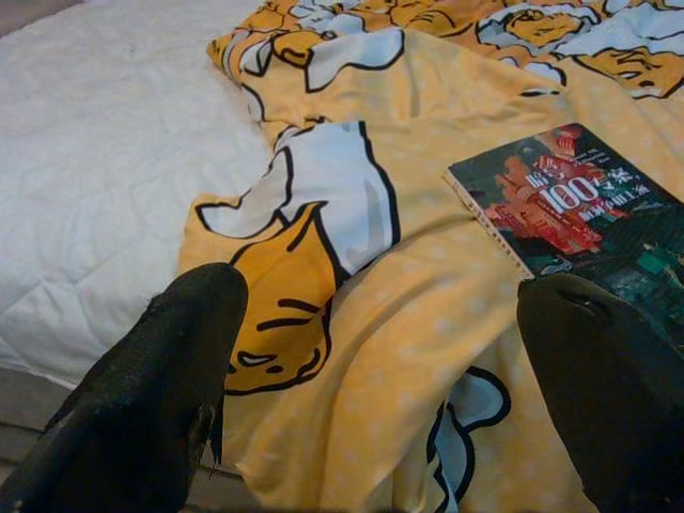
**What's the depth of the surface at <86, 317> in this frame? (in inches)**
16.5 inches

**For this image, determine the depth of the surface at <195, 290>. (in inches)**
3.3 inches

**Camera-to-surface at <570, 86> range? (in inches)**
18.6 inches

**Tell me the distance from the viewpoint to the surface at <446, 107>. (in inches)**
17.4 inches

**How do the surface at <110, 124> and the surface at <301, 390> compare, which is closer to the camera?**
The surface at <301, 390>

